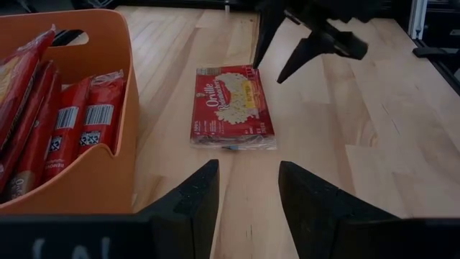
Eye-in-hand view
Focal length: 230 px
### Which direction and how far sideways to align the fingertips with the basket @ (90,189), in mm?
114mm left

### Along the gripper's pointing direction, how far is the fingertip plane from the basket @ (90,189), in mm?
48mm

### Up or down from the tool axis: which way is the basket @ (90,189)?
down

